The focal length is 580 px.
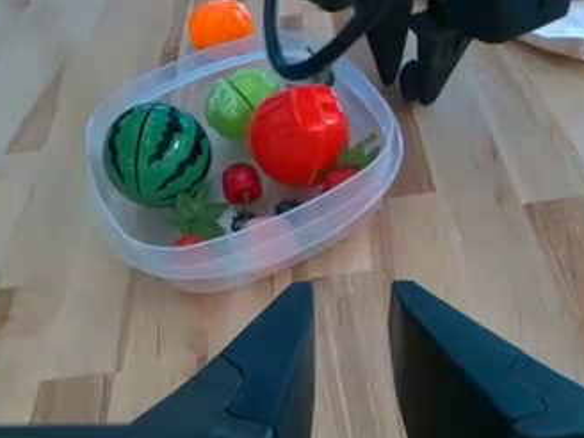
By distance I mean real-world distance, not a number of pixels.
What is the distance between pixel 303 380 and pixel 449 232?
243 mm

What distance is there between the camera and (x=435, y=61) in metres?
0.349

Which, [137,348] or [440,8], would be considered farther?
[440,8]

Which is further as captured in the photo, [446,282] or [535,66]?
[535,66]

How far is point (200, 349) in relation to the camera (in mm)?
285

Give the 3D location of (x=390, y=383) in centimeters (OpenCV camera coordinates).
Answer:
(4.4, 7.3, 25.7)

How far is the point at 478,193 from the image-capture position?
32.4 centimetres

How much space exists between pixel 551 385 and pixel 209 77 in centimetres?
34.1

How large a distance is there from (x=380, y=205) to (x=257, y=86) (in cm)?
10.1

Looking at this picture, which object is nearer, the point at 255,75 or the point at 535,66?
the point at 255,75

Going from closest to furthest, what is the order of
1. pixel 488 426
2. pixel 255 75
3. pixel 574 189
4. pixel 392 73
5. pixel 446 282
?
pixel 488 426
pixel 446 282
pixel 574 189
pixel 255 75
pixel 392 73

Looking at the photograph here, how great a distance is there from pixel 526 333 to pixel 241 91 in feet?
0.658

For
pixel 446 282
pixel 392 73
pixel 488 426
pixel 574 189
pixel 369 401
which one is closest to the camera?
pixel 488 426

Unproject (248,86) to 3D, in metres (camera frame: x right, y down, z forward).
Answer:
(-0.025, -0.078, 0.340)

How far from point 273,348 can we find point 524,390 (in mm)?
31

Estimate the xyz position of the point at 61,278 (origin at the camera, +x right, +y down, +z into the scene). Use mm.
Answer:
(-130, 34, 331)

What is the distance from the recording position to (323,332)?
28.1 cm

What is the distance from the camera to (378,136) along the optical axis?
0.314 m

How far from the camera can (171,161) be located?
306 millimetres

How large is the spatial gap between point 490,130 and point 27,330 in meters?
0.291

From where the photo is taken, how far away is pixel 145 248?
0.911 ft

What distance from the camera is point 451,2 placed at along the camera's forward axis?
0.311 m

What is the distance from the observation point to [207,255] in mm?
273
